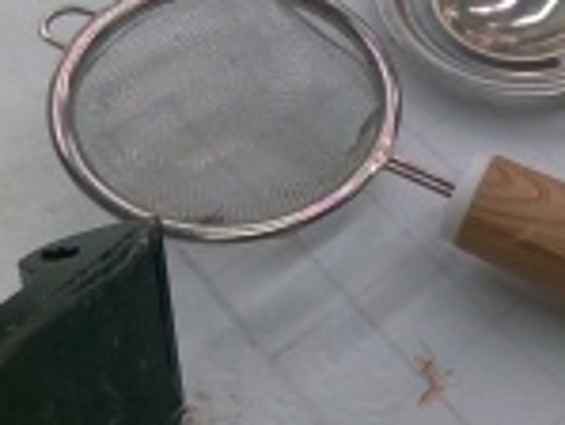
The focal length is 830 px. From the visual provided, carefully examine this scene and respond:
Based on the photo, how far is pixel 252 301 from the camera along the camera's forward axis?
0.179 meters

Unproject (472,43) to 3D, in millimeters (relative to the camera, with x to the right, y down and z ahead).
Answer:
(46, -41, 196)

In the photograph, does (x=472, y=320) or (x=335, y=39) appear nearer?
(x=472, y=320)

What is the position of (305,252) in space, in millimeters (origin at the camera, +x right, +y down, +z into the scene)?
(6, 9, 184)

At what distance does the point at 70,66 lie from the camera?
18.3 centimetres

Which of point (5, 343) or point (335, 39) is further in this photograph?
point (335, 39)

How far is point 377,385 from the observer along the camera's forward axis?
0.542ft

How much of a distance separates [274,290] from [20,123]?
0.250 ft

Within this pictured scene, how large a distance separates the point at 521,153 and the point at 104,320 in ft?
0.429

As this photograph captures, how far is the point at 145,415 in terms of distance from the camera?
9.2 centimetres

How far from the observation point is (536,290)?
17.1 centimetres

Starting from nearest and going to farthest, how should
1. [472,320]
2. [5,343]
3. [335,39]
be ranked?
1. [5,343]
2. [472,320]
3. [335,39]

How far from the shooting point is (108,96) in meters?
0.214

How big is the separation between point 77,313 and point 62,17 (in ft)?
0.545

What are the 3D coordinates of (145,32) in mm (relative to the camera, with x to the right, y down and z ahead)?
(-33, -46, 225)

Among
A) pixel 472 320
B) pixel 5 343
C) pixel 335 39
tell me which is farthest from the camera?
pixel 335 39

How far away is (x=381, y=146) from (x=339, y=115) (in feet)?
0.112

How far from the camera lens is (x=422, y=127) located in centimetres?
19.8

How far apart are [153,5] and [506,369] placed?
4.35 inches

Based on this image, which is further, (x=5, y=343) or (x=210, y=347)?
(x=210, y=347)

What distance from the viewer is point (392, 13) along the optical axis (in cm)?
20.2

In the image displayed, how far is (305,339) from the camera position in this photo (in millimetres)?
173

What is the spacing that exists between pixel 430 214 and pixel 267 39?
0.221 ft
